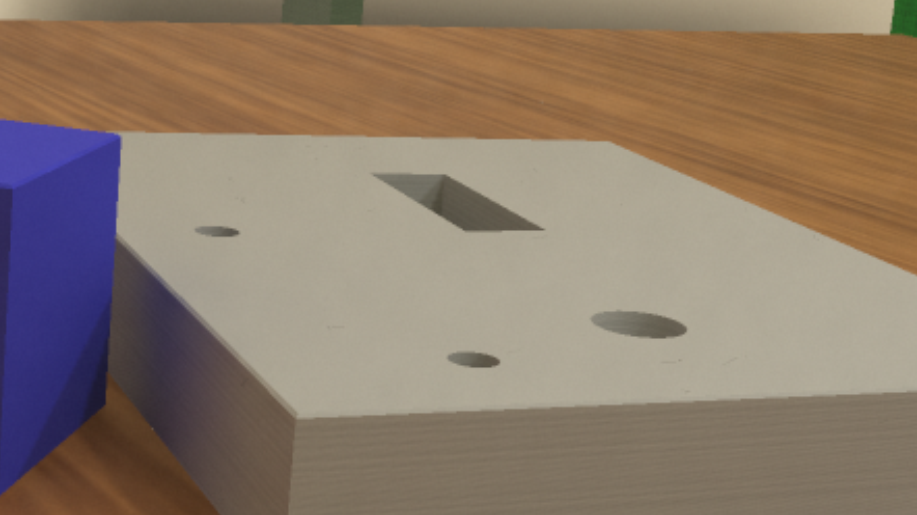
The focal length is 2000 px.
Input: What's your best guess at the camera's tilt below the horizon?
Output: around 13 deg
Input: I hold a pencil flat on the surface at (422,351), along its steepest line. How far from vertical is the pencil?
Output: around 90 deg
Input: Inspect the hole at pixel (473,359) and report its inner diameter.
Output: around 7 mm
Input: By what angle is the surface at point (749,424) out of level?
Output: around 90 deg
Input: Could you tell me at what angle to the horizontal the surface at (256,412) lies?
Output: around 90 deg
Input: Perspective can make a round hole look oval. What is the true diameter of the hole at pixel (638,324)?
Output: around 15 mm
